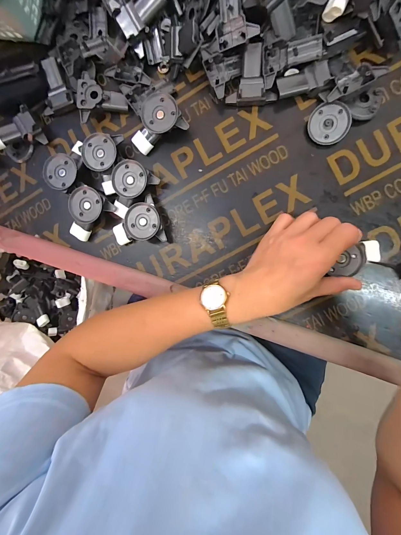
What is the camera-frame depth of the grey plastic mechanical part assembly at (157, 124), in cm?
29.4
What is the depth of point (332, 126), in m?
0.273
